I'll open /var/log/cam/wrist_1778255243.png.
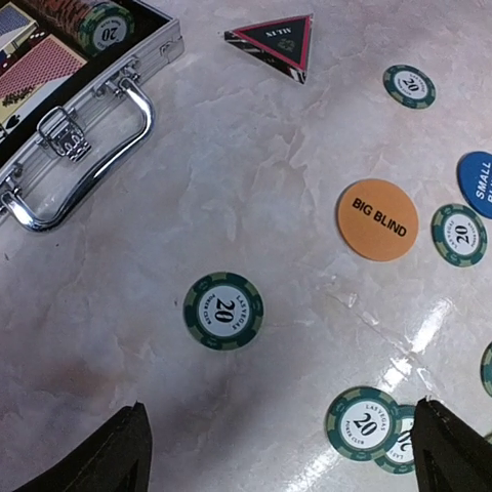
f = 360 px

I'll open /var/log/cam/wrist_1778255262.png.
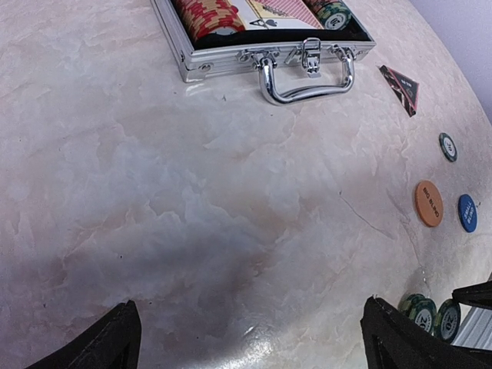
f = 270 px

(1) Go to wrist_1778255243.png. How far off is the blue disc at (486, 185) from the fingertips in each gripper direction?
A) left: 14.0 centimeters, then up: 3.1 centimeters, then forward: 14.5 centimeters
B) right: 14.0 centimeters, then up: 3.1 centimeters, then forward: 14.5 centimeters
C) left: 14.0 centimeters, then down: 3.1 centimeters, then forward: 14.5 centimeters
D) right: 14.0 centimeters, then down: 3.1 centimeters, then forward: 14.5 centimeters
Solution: B)
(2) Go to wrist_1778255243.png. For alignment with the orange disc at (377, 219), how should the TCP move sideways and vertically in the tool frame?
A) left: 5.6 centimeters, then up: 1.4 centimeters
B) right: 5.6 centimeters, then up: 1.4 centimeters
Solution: B)
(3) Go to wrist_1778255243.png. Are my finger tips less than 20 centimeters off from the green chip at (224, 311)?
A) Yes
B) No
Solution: A)
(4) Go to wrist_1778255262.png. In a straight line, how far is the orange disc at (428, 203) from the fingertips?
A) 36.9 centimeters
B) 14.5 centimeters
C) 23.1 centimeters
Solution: C)
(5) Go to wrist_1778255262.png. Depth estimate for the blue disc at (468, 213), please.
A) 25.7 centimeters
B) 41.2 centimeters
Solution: A)
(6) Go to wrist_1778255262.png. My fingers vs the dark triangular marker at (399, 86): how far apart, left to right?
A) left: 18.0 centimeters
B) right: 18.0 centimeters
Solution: B)
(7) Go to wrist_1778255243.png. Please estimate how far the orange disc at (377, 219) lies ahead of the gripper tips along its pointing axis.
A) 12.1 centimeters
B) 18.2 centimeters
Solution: A)
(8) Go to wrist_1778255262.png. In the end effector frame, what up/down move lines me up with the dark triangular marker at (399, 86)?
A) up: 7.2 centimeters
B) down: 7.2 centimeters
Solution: A)
